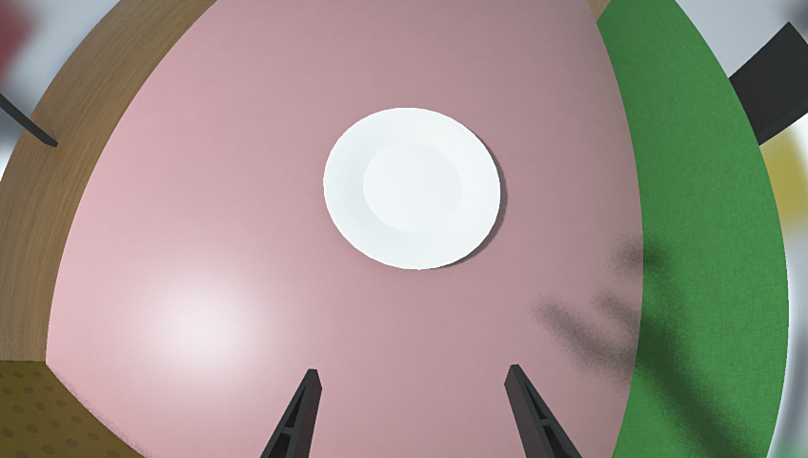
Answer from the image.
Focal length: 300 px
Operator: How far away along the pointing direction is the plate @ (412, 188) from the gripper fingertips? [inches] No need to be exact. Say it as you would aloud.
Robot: twelve inches
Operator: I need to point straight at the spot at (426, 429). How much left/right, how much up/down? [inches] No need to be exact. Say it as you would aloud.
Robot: right by one inch; down by ten inches
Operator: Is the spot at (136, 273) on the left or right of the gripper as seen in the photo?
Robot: left
